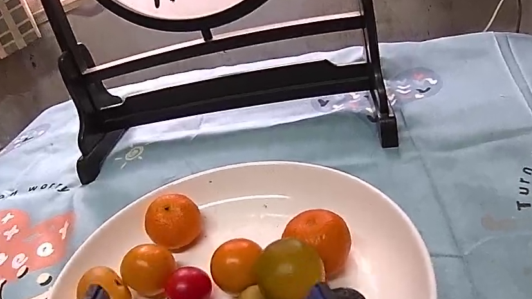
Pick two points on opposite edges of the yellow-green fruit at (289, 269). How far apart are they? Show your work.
Physical span ≈ 3.9 cm
Edge pixels: (265, 297), (310, 245)
Span in the image = √((310 − 265)² + (297 − 245)²) = 69 px
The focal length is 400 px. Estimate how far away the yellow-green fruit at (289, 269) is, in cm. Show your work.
Depth = focal length × physical span / span in the image = 400 × 3.9 / 69 = 22.6 cm
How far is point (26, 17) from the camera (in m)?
0.995
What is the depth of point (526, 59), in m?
0.369
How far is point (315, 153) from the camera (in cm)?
37.2
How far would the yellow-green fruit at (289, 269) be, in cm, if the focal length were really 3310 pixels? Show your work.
Depth = focal length × physical span / span in the image = 3310 × 3.9 / 69 = 187.1 cm
